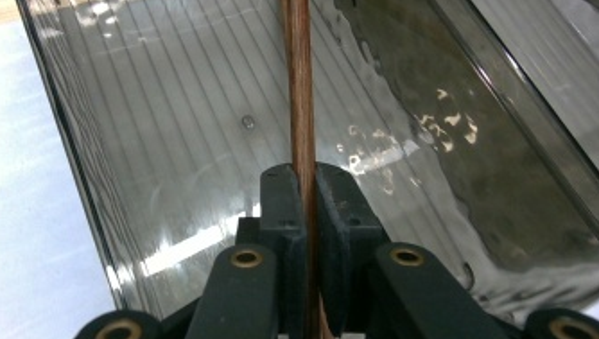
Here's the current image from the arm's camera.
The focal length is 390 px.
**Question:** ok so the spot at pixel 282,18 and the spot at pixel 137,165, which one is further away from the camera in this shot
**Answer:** the spot at pixel 282,18

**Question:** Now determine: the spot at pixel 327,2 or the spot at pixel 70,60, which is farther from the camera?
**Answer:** the spot at pixel 327,2

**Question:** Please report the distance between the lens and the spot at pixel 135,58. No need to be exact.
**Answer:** about 8in

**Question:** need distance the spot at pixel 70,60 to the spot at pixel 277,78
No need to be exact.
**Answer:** about 4in

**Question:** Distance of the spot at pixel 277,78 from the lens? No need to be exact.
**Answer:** about 9in

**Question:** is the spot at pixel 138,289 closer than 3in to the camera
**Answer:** nope

